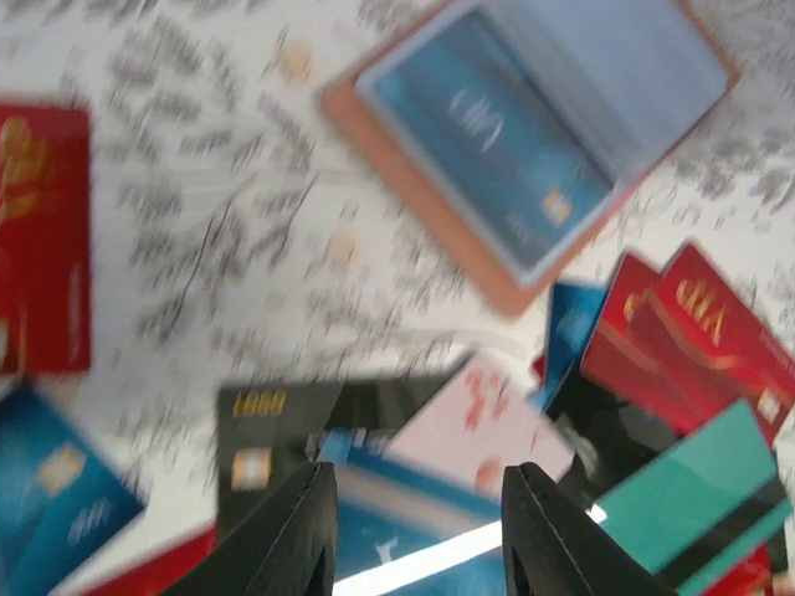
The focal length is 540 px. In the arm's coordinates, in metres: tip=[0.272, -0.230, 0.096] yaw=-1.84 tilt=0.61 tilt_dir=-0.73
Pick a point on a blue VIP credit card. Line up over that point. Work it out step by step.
Blue VIP credit card: at (451, 92)
Spot straight below the gripper: (345, 426)
Offset right in the picture ≈ 0.036 m
Offset up in the picture ≈ 0.116 m
Picture right, in the arm's axes = (cos(yaw), sin(yaw)) = (cos(-1.84), sin(-1.84)) = (-0.266, -0.964)
Picture up, in the arm's axes = (-sin(yaw), cos(yaw)) = (0.964, -0.266)
Move = offset right × picture right + offset up × picture up = 0.036 × (-0.266, -0.964) + 0.116 × (0.964, -0.266) = (0.102, -0.066) m
New position = tip + move = (0.272, -0.230) + (0.102, -0.066) = (0.374, -0.296) m
Distance to move = √(0.102² + (-0.066)²) = 0.121 m
Lined up to begin with (within 0.02 m)? 0.121 ≥ 0.02, so no
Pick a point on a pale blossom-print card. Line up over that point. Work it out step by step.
Pale blossom-print card: at (477, 431)
Spot straight below the gripper: (345, 426)
Offset right in the picture ≈ 0.047 m
Offset up in the picture ≈ -0.004 m
Picture right, in the arm's axes = (cos(yaw), sin(yaw)) = (cos(-1.84), sin(-1.84)) = (-0.266, -0.964)
Picture up, in the arm's axes = (-sin(yaw), cos(yaw)) = (0.964, -0.266)
Move = offset right × picture right + offset up × picture up = 0.047 × (-0.266, -0.964) + (-0.004) × (0.964, -0.266) = (-0.016, -0.044) m
New position = tip + move = (0.272, -0.230) + (-0.016, -0.044) = (0.256, -0.274) m
Distance to move = √((-0.016)² + (-0.044)²) = 0.047 m
Lined up to begin with (within 0.02 m)? 0.047 ≥ 0.02, so no
